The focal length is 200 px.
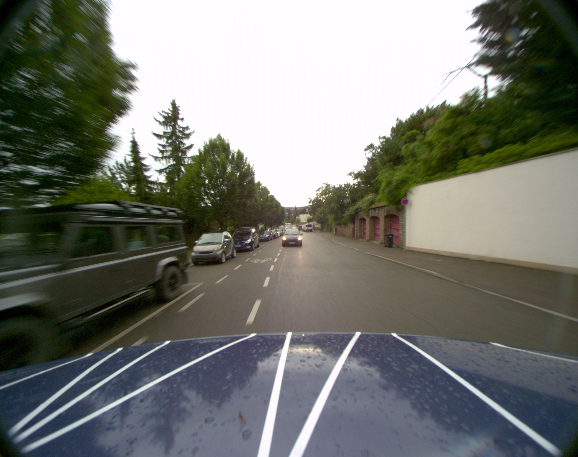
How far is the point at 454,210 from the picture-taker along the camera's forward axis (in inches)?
334

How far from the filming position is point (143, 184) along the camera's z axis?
15177 mm

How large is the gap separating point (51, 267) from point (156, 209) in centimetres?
1355

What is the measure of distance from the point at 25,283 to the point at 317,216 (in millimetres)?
52388

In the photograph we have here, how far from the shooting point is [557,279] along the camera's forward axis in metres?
5.27

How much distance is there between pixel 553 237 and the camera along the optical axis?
17.5ft

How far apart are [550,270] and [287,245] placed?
43.4 ft

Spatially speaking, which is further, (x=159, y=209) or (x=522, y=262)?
(x=159, y=209)

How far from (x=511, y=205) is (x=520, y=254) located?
1499 mm

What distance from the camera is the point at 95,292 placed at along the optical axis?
9.73ft

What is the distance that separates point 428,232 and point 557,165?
5180mm

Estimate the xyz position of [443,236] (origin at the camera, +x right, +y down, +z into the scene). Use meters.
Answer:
(6.90, 0.25, 9.12)

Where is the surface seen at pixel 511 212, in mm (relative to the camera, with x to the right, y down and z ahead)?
(6883, -581, 6318)

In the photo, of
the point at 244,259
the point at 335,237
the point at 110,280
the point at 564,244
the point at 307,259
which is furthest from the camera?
the point at 335,237

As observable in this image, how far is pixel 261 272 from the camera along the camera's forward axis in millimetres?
7771

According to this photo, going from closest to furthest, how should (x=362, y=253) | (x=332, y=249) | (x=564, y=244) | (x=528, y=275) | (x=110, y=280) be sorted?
(x=110, y=280) < (x=564, y=244) < (x=528, y=275) < (x=362, y=253) < (x=332, y=249)

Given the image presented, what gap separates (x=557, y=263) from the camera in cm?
528

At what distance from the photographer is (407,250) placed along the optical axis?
11895 mm

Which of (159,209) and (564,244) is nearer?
(564,244)

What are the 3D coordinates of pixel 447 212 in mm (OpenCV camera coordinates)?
(6856, -794, 8829)

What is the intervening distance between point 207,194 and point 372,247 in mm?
12911

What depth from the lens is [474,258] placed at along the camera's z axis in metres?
7.62

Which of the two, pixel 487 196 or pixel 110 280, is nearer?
pixel 110 280
